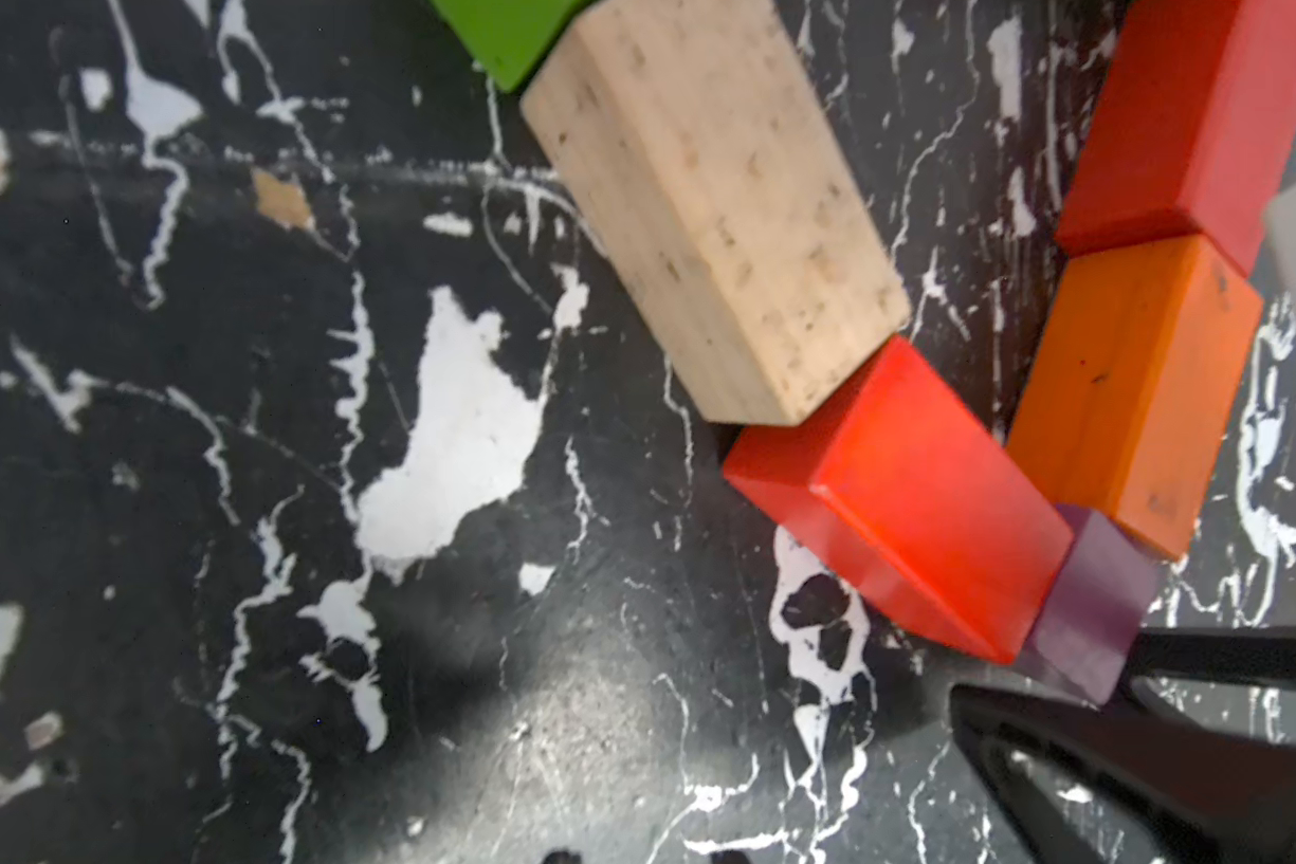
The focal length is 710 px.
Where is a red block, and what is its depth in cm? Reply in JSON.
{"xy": [1219, 43], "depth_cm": 14.3}
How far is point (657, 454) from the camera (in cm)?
12.9
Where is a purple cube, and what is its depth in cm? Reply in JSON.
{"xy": [1107, 586], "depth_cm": 13.8}
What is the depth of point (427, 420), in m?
0.112
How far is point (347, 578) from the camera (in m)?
0.109
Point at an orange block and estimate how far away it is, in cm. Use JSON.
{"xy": [1134, 379], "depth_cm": 14.1}
